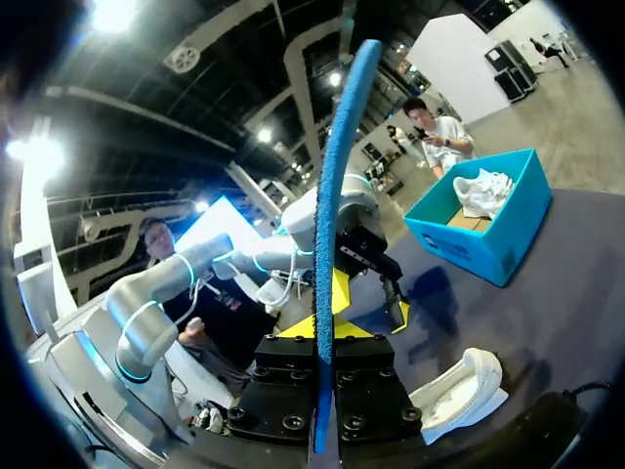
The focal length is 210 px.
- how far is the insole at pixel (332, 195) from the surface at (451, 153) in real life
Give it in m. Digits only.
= 1.732
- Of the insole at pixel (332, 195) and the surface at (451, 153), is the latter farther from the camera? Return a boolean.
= true
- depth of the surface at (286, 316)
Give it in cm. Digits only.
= 379.7
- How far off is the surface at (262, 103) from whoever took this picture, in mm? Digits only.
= 4791
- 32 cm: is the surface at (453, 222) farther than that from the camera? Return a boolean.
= true
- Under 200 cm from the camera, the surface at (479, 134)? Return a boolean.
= false
